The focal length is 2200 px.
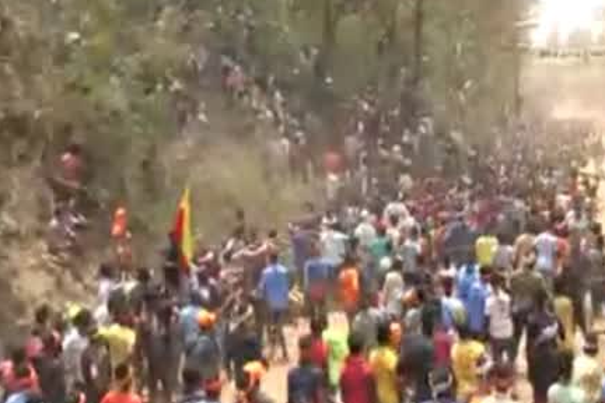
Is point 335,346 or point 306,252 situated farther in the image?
point 306,252

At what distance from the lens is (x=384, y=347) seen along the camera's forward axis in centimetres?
1546

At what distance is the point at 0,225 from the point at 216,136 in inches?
503

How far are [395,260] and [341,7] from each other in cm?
2485

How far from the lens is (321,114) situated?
45316 mm

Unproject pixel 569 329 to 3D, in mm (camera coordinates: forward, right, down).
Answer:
(20477, 2494, 1198)

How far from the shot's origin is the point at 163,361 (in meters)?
19.0

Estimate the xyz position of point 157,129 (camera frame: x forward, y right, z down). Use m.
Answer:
(32.39, -2.13, -1.06)

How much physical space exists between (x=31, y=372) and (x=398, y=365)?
8.49 ft

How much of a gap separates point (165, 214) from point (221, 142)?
6.62 metres

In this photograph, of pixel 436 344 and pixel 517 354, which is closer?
pixel 436 344

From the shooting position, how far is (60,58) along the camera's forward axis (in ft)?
94.3

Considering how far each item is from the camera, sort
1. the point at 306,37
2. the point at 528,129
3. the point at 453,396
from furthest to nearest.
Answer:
the point at 528,129, the point at 306,37, the point at 453,396

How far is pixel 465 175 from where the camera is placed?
144ft

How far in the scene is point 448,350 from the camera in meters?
16.4

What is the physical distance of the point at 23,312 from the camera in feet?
77.3

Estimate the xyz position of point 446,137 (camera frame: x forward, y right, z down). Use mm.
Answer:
(49275, 3222, -1431)

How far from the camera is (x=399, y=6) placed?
167 feet

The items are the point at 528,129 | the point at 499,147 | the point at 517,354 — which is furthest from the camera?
the point at 528,129

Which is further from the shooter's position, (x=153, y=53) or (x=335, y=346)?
(x=153, y=53)

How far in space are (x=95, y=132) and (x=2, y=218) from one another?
467 cm

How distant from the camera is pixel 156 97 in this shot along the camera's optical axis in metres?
32.4

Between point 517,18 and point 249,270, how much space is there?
41512mm
